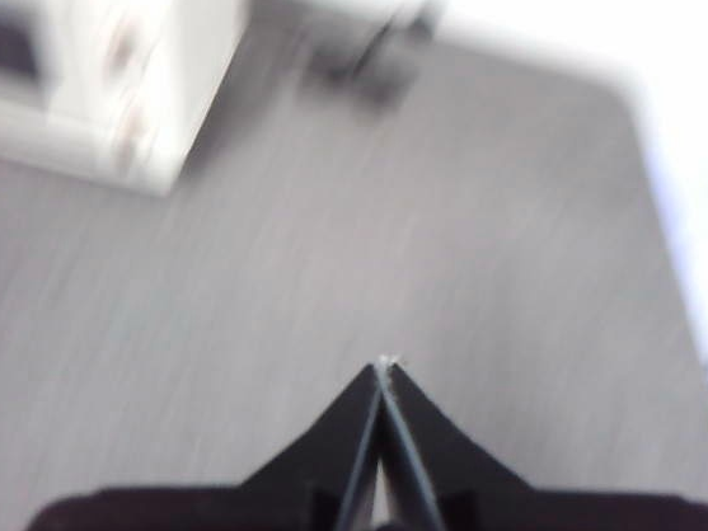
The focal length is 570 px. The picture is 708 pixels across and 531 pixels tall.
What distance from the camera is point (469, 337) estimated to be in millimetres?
539

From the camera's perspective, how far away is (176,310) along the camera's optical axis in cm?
49.2

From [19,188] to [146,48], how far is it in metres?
0.201

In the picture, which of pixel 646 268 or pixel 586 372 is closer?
pixel 586 372

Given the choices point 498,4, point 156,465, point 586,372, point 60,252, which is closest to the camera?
point 156,465

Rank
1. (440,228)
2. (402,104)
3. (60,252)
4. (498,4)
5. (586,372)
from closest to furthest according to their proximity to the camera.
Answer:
(60,252), (586,372), (440,228), (402,104), (498,4)

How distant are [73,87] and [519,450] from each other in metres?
0.467

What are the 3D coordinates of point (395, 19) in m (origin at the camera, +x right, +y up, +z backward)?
(0.060, 0.349, -0.815)

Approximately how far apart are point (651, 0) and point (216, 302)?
0.689 meters

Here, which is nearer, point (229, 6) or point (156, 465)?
point (156, 465)

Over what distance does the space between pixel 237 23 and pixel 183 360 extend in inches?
14.12

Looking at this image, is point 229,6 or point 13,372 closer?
point 13,372

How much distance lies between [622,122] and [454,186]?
12.75 inches

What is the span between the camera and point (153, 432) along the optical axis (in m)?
0.431

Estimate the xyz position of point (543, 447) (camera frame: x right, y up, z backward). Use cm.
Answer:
(16.4, -15.8, -48.9)

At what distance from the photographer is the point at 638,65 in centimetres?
83.1

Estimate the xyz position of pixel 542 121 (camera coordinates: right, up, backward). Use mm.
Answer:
(254, 195, -763)

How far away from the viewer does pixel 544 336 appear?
1.834 ft

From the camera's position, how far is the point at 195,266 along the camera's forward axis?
0.520 metres

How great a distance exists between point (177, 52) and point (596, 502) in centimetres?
43.9

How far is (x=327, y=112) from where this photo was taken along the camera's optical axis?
2.234 ft

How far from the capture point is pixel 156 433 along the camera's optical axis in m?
0.431

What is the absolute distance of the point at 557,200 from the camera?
68.2 centimetres
